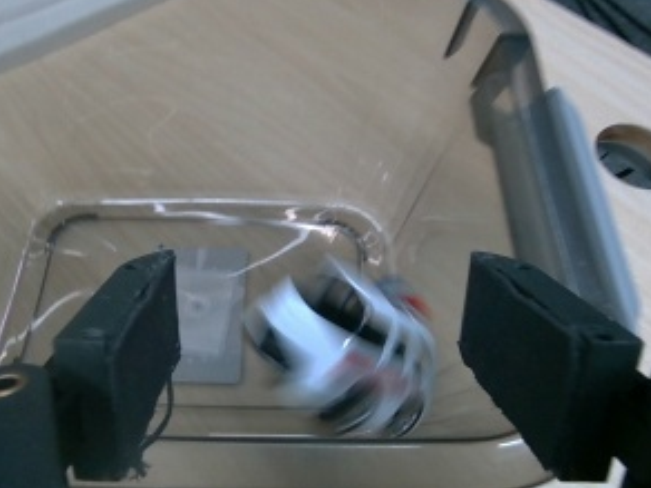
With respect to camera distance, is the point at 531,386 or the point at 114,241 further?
the point at 114,241

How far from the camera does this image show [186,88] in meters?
0.311

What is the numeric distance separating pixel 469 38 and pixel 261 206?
0.139m

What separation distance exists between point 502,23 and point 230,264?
162 mm

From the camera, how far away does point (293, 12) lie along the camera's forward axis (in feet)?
1.153

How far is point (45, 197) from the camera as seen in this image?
26.5cm

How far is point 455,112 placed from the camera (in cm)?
18.8

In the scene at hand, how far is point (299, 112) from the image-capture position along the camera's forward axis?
0.307 m

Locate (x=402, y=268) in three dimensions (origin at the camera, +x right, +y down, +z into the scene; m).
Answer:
(0.038, 0.013, 0.251)

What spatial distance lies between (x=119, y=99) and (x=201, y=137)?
0.065 meters

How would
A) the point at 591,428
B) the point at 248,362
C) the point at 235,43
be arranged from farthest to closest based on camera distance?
1. the point at 235,43
2. the point at 248,362
3. the point at 591,428

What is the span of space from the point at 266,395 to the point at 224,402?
20mm

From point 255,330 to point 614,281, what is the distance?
152 mm

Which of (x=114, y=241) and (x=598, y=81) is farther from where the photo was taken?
(x=598, y=81)

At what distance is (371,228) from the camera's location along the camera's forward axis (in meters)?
0.271

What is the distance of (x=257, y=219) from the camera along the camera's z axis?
267mm

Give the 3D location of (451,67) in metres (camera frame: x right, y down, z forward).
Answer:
(0.046, -0.065, 0.185)

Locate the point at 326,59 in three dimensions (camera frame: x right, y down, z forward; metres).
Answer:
(0.000, -0.125, 0.331)

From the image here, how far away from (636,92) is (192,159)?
292mm

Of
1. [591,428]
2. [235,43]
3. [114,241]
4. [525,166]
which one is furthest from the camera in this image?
[235,43]

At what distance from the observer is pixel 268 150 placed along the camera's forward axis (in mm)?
291

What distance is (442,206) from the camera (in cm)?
20.5
